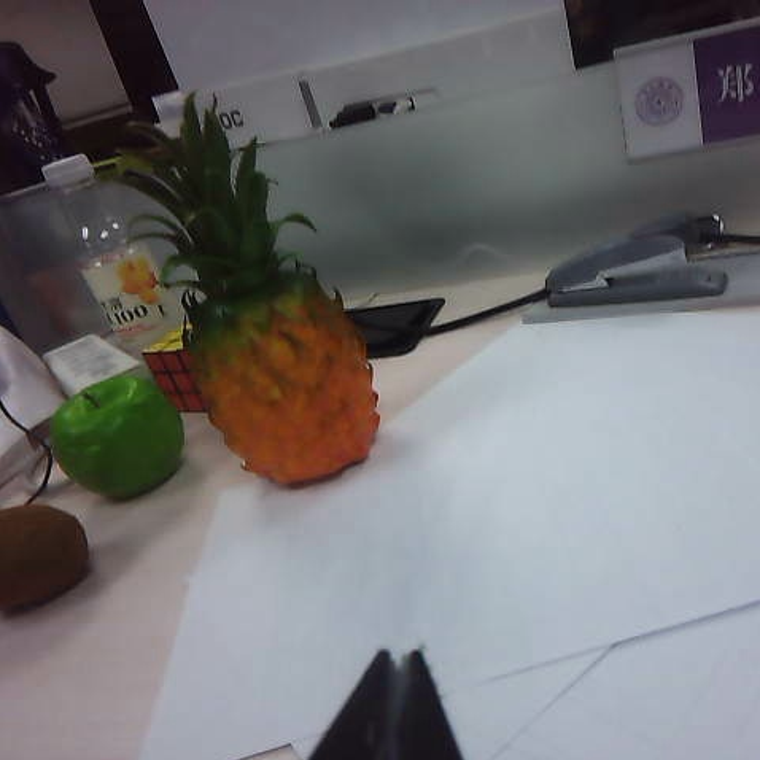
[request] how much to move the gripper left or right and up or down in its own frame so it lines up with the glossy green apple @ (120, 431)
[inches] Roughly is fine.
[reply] left 9 in, then down 7 in
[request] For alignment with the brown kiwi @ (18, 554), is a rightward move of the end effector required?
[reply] no
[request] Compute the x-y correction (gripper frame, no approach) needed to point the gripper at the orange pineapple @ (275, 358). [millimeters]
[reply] left 102 mm, then down 117 mm
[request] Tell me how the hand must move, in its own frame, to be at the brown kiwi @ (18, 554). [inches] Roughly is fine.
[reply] left 9 in, then down 8 in, then forward 8 in
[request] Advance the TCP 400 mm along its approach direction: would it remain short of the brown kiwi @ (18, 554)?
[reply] no
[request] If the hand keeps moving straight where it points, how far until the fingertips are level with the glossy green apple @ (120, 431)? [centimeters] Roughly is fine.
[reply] ~31 cm
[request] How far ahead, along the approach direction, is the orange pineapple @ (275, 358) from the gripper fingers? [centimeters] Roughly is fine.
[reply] ~28 cm
